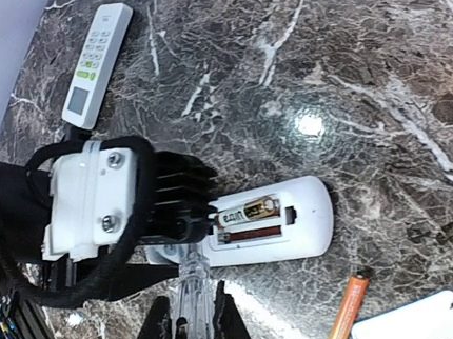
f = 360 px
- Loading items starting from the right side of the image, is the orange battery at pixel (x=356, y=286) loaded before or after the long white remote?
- before
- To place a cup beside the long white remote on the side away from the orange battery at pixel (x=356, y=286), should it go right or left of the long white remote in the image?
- left
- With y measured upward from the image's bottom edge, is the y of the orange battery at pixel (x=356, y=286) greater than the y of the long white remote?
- no
